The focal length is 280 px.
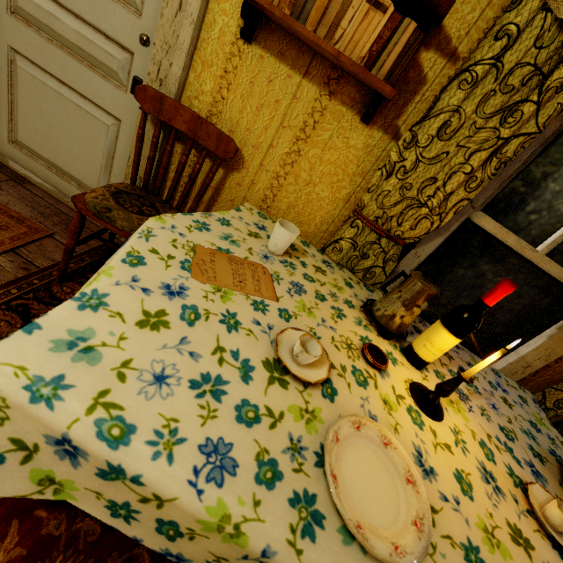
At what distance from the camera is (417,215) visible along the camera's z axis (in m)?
1.34

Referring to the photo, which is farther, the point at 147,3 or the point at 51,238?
the point at 51,238

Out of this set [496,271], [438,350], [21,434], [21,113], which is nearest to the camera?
[21,434]

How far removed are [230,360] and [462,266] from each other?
1492mm

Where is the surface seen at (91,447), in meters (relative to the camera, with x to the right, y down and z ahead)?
(-0.33, 0.29, 0.49)

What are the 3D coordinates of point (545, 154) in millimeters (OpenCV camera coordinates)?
(1219, -586, 1298)

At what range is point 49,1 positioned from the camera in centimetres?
157

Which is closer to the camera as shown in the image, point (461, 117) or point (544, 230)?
point (461, 117)

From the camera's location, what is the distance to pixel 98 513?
576mm

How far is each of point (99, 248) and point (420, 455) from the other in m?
2.14

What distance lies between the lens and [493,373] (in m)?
1.55

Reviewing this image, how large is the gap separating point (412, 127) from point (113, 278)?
1.30 metres

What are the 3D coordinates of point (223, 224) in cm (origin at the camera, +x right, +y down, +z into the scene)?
(-25, -25, 124)

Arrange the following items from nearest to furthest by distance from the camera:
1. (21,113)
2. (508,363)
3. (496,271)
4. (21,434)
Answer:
(21,434)
(496,271)
(508,363)
(21,113)

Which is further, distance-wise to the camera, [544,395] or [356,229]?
[544,395]

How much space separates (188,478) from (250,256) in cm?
80

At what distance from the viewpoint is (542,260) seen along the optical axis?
1462mm

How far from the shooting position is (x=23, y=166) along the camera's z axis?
2105mm

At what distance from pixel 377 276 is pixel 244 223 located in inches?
30.6

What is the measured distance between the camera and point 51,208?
2006 mm

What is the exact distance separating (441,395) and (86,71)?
247cm

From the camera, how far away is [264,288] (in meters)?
1.04

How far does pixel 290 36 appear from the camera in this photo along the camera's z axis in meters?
1.30
